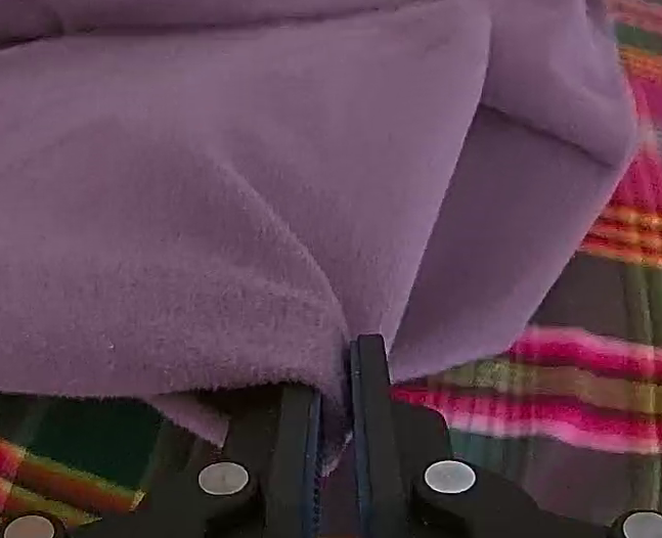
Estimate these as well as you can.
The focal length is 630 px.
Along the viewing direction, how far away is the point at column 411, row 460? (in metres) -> 0.088 metres
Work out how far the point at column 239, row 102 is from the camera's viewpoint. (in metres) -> 0.183 metres
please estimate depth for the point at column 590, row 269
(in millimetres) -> 209 millimetres
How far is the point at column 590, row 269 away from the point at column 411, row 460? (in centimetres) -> 14.7 centimetres
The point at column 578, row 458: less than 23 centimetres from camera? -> yes
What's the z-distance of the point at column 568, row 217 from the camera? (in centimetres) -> 20.2 centimetres
